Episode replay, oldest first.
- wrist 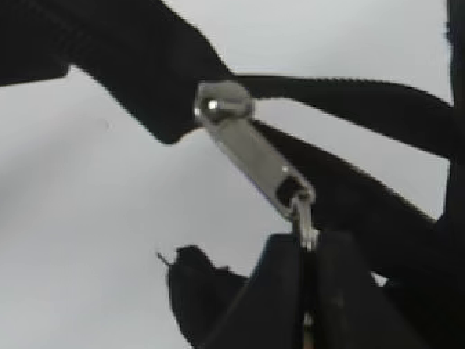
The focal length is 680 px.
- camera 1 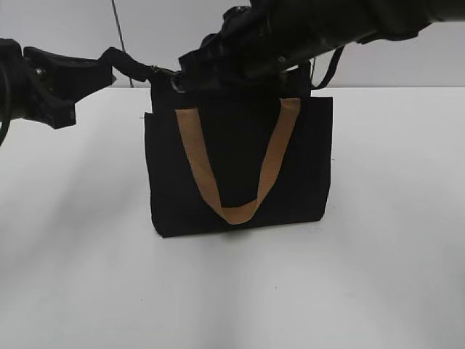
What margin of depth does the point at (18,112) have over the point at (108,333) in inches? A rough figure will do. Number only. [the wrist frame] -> 4
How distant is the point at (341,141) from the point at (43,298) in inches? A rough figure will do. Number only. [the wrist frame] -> 7
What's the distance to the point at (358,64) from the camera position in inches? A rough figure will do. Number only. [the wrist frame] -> 15
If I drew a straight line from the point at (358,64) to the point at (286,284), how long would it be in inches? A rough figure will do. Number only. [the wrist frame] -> 12
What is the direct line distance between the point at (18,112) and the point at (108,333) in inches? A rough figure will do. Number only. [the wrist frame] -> 7
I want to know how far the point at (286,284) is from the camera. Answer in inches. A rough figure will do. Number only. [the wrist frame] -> 4
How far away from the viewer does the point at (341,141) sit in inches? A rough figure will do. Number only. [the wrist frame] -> 15
